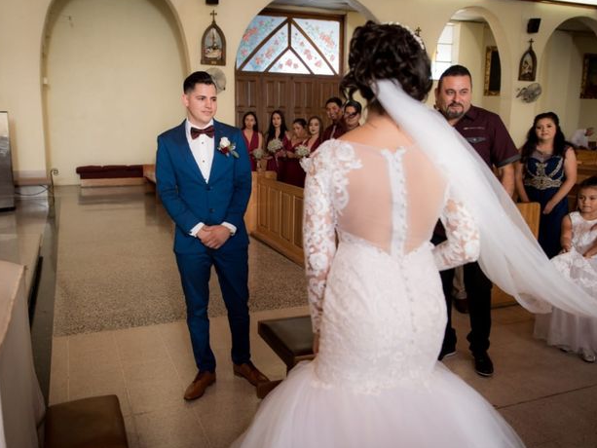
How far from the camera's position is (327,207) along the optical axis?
1.66 metres

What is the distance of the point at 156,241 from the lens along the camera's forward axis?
7.28 meters

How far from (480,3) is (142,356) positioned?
10.2 meters

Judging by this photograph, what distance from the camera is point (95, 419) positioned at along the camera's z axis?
7.79ft

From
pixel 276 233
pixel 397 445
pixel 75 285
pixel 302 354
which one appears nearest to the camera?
pixel 397 445

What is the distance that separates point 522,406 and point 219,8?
8.27 meters

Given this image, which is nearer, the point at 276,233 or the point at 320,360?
the point at 320,360

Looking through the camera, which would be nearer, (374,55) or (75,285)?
(374,55)

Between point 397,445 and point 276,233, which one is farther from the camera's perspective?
point 276,233

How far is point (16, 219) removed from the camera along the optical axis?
8282mm

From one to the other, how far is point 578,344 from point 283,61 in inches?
435

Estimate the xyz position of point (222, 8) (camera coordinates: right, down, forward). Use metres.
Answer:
(-1.27, -3.62, 9.53)

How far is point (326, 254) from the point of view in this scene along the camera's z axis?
1.74 metres

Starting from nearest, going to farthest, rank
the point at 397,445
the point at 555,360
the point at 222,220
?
the point at 397,445
the point at 222,220
the point at 555,360

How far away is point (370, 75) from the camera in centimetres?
163

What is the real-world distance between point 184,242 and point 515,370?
2.24 meters

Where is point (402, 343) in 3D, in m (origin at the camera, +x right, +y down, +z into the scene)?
(0.31, 0.36, 1.70)

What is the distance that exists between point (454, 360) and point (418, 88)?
2.54 meters

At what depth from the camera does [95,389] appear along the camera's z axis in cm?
335

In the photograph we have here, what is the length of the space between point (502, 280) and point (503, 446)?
635mm

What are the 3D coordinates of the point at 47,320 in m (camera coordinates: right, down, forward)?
(-1.99, 0.77, 4.52)

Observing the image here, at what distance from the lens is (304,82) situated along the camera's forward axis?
13.8 metres

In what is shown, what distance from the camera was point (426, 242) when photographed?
1773mm
